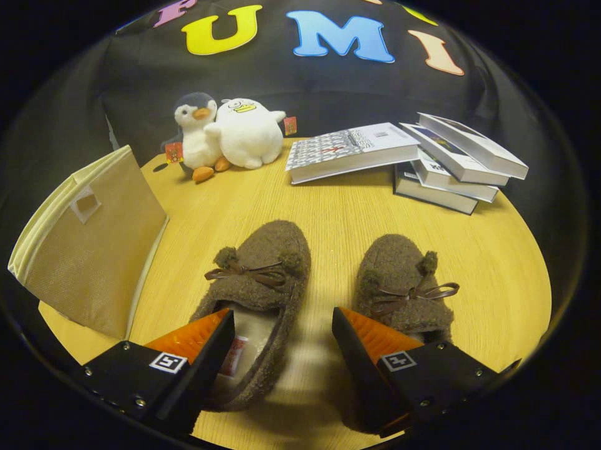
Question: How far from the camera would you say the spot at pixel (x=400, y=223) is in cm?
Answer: 28.2 cm

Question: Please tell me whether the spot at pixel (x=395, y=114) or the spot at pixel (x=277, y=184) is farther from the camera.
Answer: the spot at pixel (x=395, y=114)

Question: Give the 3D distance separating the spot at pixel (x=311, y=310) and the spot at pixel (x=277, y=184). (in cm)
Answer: 26.8 cm

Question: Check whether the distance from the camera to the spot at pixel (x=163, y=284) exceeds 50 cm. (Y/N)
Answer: N

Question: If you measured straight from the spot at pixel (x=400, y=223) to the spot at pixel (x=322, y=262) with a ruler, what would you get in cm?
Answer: 13.9 cm

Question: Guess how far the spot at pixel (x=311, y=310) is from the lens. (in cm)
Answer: 20.3 cm

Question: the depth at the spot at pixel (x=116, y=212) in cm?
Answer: 18.7 cm

